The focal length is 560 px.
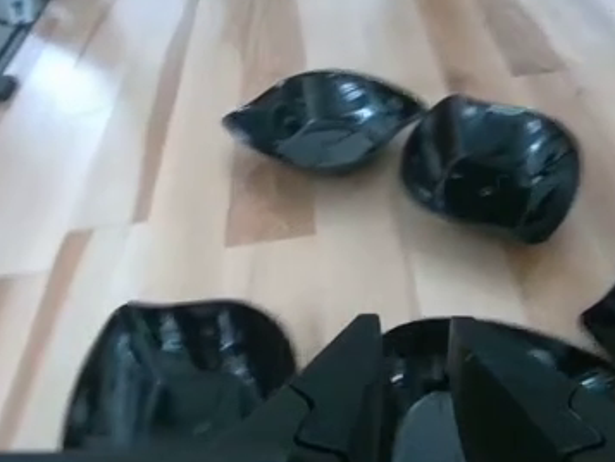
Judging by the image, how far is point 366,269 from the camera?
0.259 metres

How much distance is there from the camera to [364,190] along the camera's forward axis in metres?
0.296

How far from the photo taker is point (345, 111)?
0.316 metres

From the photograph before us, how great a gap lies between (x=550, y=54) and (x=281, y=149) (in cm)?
20.0

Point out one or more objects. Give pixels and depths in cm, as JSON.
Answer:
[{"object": "plate", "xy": [428, 450], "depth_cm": 18.4}]

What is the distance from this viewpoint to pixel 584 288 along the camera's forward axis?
0.233 meters

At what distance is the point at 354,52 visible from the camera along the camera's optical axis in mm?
397

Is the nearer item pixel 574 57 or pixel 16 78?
pixel 574 57

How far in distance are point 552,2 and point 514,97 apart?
134 millimetres

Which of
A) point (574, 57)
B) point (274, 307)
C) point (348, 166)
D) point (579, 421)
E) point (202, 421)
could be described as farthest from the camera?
point (574, 57)

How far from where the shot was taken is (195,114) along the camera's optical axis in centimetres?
36.8

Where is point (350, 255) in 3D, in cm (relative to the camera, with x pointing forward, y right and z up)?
(26.7, 2.1, -1.2)

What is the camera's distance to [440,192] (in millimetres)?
273

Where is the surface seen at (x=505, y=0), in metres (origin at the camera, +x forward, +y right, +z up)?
(0.423, 0.155, 0.179)

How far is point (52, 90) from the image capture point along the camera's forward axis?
0.411 m

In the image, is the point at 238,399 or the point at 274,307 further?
the point at 274,307

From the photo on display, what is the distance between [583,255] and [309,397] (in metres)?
0.216

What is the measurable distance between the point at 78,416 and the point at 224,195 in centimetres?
14.3
